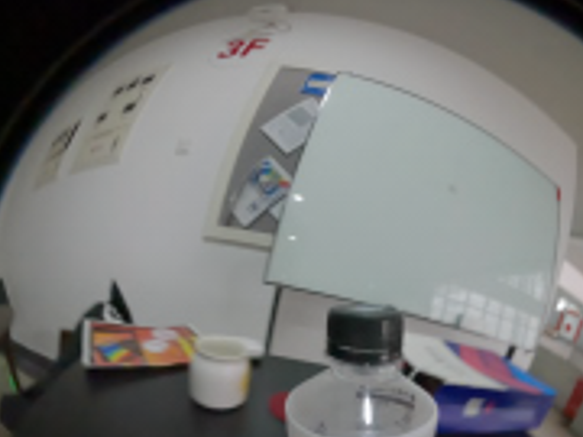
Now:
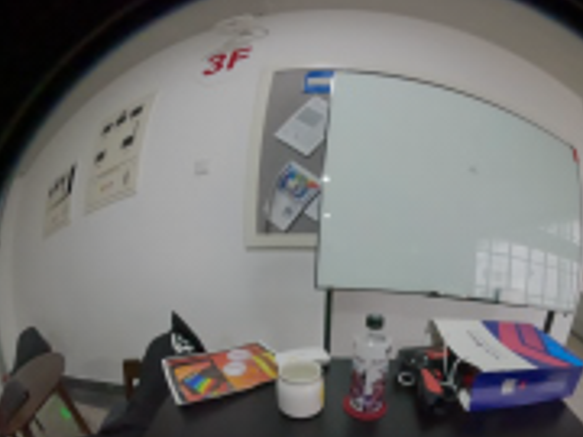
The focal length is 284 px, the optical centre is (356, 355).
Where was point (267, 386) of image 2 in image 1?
[183, 368]
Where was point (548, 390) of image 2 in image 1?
[515, 418]
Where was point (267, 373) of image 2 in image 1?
[187, 355]
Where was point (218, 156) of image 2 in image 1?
[202, 139]
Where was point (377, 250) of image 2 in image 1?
[337, 253]
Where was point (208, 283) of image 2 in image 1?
[158, 268]
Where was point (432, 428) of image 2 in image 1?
out of view
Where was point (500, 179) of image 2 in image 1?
[478, 204]
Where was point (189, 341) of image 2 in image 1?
[122, 315]
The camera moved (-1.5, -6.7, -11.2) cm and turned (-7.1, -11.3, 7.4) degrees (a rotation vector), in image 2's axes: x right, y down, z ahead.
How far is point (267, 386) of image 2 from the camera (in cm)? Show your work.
Same point in image 1: (183, 368)
Lens distortion: too large to triangulate
Depth ≈ 60.1 cm
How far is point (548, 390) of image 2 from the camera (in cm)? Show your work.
Same point in image 1: (515, 418)
Lens distortion: too large to triangulate
Depth ≈ 61.0 cm
